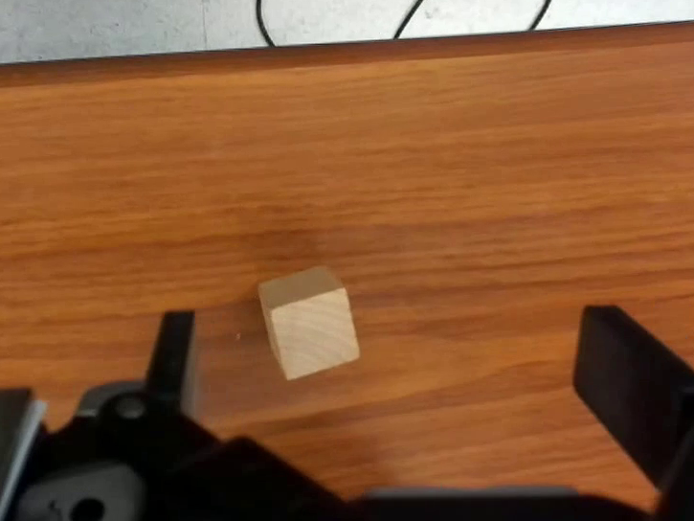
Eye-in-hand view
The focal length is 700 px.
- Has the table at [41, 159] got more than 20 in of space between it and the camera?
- no
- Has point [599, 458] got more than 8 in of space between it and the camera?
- yes
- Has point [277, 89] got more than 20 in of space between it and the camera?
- no
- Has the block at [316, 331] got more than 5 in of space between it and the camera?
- yes
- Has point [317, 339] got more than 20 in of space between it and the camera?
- no
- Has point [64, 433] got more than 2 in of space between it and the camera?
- yes
